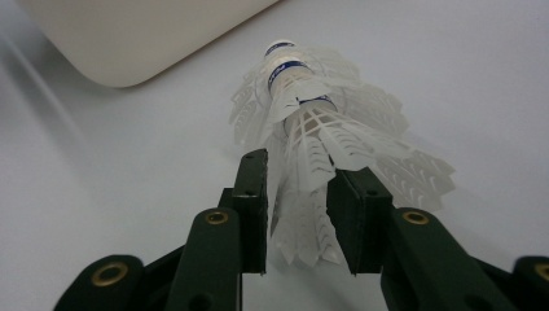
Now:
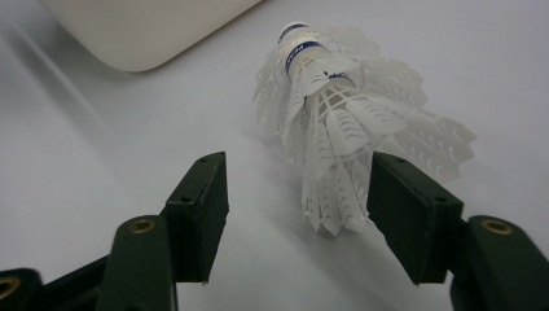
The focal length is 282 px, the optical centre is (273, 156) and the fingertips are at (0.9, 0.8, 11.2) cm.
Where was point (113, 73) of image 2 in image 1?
[99, 88]
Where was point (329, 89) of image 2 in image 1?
[307, 112]
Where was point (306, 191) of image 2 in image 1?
[279, 221]
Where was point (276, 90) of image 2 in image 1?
[258, 110]
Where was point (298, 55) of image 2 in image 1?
[280, 74]
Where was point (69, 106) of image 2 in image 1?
[52, 123]
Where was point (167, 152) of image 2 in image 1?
[147, 172]
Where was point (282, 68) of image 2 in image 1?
[265, 87]
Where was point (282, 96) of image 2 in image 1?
[264, 117]
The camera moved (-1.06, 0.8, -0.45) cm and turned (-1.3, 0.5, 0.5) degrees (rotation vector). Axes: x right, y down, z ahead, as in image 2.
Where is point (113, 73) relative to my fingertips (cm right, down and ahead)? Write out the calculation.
Same point in image 1: (99, 88)
Lens distortion: small
Without the rotation = (99, 88) rotated by (1.3, -0.5, -0.5) degrees = (94, 82)
Disparity in x = 94 - 113 = -19 px
Pixels from centre = 94 - 273 = -179 px
Depth = (focal length * move right - pixels from centre * move ahead) / disparity = (282 * (-1.06) - (-179) * (-0.45)) / (-19) = (-298.92 - 80.55) / (-19) = -379.47 / (-19) = 20.0 cm
Right of the camera ≈ -11.5 cm
Down from the camera ≈ -5.9 cm
Offset = (right, down, depth) - fingertips = (-11.5, -5.9, 20.0) - (0.9, 0.8, 11.2) = (-12.4, -6.7, 8.8) cm
Between the fingers? no
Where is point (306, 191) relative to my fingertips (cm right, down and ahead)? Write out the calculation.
Same point in image 1: (279, 221)
Lens distortion: small
Without the rotation = (279, 221) rotated by (1.3, -0.5, -0.5) degrees = (277, 214)
Disparity in x = 277 - 306 = -29 px
Pixels from centre = 277 - 273 = 4 px
Depth = (focal length * move right - pixels from centre * move ahead) / disparity = (282 * (-1.06) - 4 * (-0.45)) / (-29) = (-298.92 - (-1.8)) / (-29) = -297.12 / (-29) = 10.2 cm
Right of the camera = (x - centre x) * depth / focal length = (306 - 273) * 10.2 / 282 = 1.2 cm
Down from the camera = (y - centre y) * depth / focal length = (191 - 156) * 10.2 / 282 = 1.3 cm
Offset = (right, down, depth) - fingertips = (1.2, 1.3, 10.2) - (0.9, 0.8, 11.2) = (0.3, 0.5, -1.0) cm
Between the fingers? yes
